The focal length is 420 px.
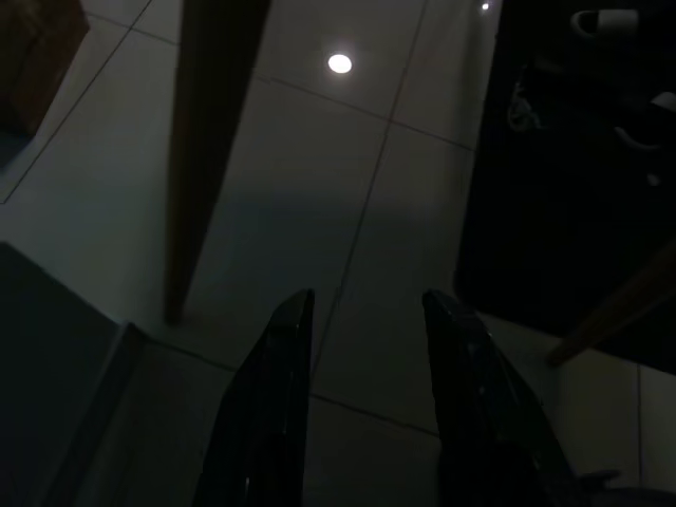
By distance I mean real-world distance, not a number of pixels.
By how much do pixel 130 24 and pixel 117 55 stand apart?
88 mm

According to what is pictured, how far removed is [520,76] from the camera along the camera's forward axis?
95.5cm

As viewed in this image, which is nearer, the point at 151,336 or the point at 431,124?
the point at 151,336

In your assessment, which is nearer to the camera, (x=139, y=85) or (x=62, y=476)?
(x=62, y=476)

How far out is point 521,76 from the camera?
37.40 inches

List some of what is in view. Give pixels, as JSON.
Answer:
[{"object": "table leg", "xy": [206, 147]}]

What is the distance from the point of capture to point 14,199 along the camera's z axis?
727 millimetres

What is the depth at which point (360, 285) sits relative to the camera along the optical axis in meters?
0.79

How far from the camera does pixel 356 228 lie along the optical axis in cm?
82.6

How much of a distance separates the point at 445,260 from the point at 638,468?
1.652 feet

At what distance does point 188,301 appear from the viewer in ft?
2.33

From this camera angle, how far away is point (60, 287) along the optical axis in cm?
43.9

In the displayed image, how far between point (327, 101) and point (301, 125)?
0.09 m

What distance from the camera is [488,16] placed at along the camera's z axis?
1.10 metres

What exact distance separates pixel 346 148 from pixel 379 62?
25.6 centimetres

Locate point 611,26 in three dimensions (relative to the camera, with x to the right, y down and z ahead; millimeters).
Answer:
(694, -591, 1067)

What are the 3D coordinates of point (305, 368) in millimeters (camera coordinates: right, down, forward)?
(-7, 22, 84)

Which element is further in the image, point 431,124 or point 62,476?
point 431,124
